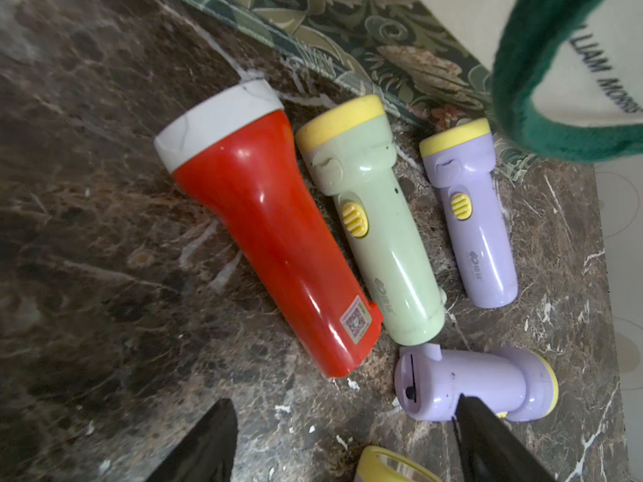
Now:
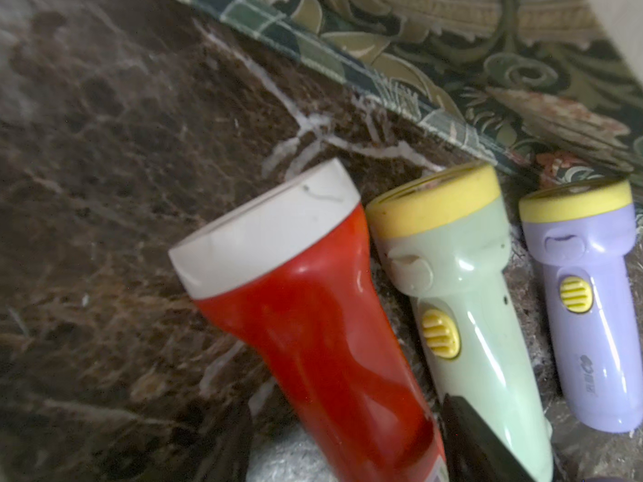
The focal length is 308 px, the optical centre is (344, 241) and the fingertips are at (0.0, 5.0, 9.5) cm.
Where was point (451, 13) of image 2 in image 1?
out of view
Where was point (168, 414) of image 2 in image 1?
[156, 279]
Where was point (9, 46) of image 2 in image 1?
[13, 4]
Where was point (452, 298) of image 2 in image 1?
[358, 188]
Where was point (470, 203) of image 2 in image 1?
[361, 116]
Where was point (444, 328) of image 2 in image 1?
[356, 212]
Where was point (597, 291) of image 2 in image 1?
[474, 200]
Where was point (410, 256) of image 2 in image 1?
[326, 159]
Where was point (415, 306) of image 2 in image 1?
[337, 204]
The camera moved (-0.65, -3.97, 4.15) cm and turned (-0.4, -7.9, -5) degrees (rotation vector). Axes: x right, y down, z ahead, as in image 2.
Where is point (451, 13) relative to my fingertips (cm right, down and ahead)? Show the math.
In image 1: out of view, so can't triangulate
Depth ~ 8.1 cm
Right of the camera ~ 2.8 cm
Down from the camera ~ -5.6 cm
From the fingertips = (right, down, depth) - fingertips = (2.8, -5.6, 8.1) - (0.0, 5.0, 9.5) = (2.8, -10.6, -1.4) cm
If I closed now, would that point be between the fingertips? no
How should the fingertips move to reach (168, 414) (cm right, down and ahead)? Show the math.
In image 1: (156, 279)
Lens distortion: small
With the camera's turn undone = (156, 279) rotated by (0.4, 7.9, 5) degrees = (208, 261)
Parallax in y = 261 - 414 = -153 px
Pixels from centre = 261 - 241 = 20 px
Depth = (focal length * move down - pixels from centre * move ahead) / parallax = (308 * (-3.97) - 20 * 4.15) / (-153) = (-1222.76 - 83) / (-153) = -1305.76 / (-153) = 8.5 cm
Right of the camera ~ -4.9 cm
Down from the camera ~ 4.5 cm
From the fingertips = (right, down, depth) - fingertips = (-4.9, 4.5, 8.5) - (0.0, 5.0, 9.5) = (-4.9, -0.5, -1.0) cm
If I closed now, would that point be between the fingertips? maybe
